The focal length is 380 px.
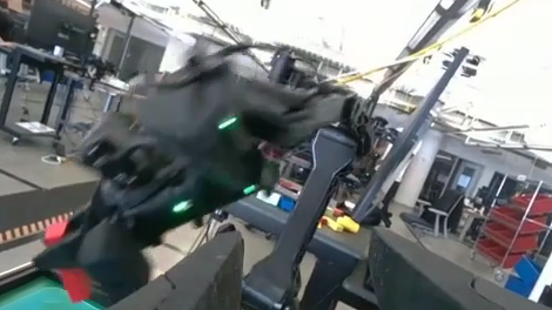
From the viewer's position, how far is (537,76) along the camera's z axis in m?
4.097

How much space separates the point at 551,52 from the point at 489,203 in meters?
1.722

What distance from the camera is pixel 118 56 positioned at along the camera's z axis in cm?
504.0

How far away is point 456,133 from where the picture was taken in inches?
180.27

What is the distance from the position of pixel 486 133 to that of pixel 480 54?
2.988ft

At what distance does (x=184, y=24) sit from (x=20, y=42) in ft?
6.908

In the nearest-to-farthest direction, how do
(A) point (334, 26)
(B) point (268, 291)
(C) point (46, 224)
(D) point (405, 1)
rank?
(B) point (268, 291), (C) point (46, 224), (D) point (405, 1), (A) point (334, 26)

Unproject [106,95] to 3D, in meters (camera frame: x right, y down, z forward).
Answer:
(-1.974, -0.686, 4.439)

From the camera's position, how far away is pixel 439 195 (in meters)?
4.596

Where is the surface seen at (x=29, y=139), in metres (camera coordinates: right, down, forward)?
(-2.665, -0.170, 4.085)

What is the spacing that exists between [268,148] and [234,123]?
0.164 ft

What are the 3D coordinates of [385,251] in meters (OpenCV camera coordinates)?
(0.027, 0.024, 0.092)

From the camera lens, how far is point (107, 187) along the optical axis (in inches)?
10.82

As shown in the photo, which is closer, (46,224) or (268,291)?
(268,291)

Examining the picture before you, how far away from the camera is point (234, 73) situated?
269mm

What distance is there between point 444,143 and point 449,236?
112.3 centimetres

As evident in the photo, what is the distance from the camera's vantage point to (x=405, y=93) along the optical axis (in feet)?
15.110

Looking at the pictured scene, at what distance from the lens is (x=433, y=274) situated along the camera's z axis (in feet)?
0.242

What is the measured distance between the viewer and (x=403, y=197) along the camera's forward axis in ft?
15.408

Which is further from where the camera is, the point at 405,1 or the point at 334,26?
the point at 334,26

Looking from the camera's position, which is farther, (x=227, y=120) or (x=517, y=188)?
(x=517, y=188)

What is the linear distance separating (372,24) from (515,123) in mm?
2096

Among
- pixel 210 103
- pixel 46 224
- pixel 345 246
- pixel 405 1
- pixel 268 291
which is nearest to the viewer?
pixel 210 103
